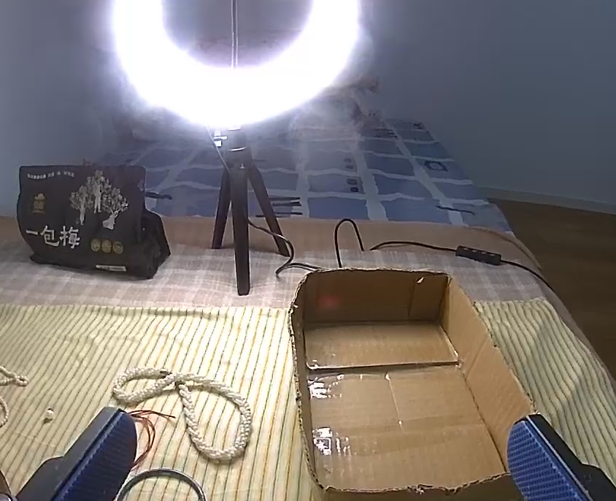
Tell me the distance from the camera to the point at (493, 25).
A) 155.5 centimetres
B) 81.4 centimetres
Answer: A
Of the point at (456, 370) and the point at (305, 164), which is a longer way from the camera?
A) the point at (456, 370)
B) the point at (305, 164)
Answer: B
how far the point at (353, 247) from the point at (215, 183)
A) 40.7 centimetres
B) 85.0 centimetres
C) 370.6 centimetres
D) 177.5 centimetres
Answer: A
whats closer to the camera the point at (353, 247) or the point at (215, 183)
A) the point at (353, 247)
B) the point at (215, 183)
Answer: A
